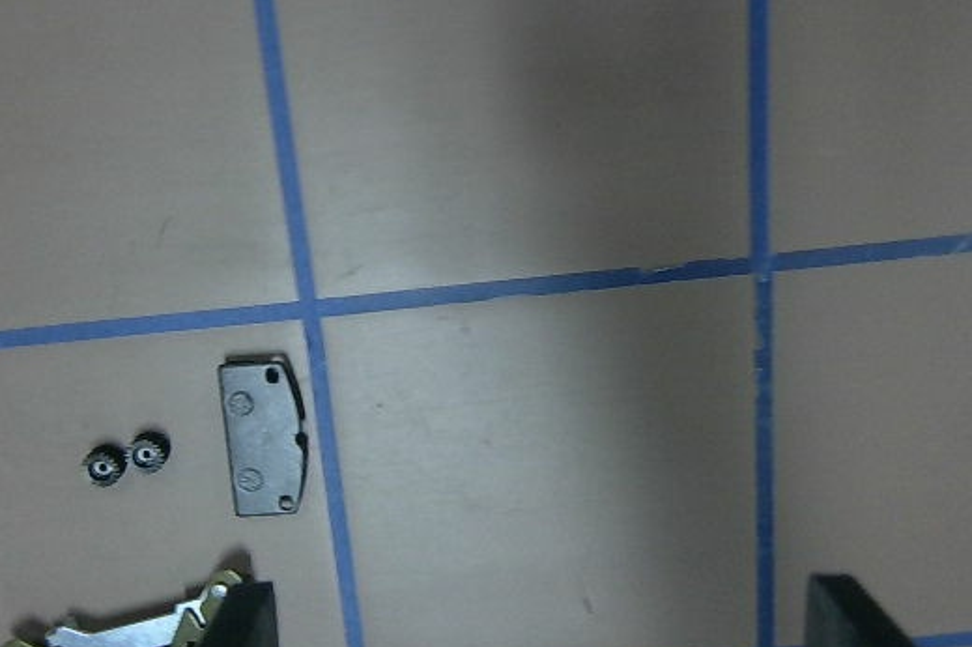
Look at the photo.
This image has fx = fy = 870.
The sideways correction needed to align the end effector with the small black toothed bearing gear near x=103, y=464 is 9 inches to the left.
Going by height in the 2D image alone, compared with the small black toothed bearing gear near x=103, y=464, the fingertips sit lower.
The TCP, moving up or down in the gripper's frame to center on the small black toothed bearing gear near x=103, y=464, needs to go 3 inches down.
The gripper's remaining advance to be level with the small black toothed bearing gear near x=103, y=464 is 13 inches.
